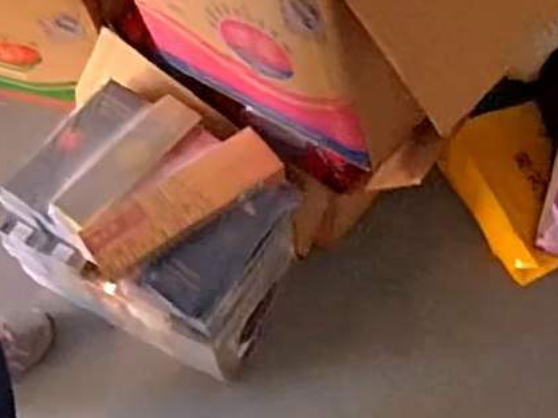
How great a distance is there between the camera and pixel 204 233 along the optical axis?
1.166 metres

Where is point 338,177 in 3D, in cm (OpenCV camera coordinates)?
(10.0, -5.3, 127.4)

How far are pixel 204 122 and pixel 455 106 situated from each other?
45.5 cm

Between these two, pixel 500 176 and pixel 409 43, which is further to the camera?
pixel 500 176

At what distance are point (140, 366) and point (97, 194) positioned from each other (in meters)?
0.302

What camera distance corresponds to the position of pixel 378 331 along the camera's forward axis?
1.333m

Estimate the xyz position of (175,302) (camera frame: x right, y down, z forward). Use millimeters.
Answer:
(-156, 140, 1151)

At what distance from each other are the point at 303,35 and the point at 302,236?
0.419 meters

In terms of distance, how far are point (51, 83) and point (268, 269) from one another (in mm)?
583

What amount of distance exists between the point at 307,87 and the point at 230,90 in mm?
296

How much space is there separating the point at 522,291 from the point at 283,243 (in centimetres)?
49.0

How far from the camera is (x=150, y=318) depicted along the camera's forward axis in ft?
4.129

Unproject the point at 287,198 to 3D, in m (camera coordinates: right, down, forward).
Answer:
(0.014, -0.016, 1.249)

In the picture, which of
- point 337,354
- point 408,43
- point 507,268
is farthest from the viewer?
point 507,268

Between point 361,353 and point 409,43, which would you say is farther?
point 361,353

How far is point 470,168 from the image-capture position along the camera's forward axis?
1464 mm

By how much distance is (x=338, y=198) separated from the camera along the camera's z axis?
129.0 cm

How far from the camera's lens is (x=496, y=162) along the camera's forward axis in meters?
1.474

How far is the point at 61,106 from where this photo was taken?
1586 millimetres

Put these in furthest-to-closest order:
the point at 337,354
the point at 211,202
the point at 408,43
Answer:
the point at 337,354
the point at 211,202
the point at 408,43

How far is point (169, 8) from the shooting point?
1.196m

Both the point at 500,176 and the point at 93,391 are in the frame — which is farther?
the point at 500,176

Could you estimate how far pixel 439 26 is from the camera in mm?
914
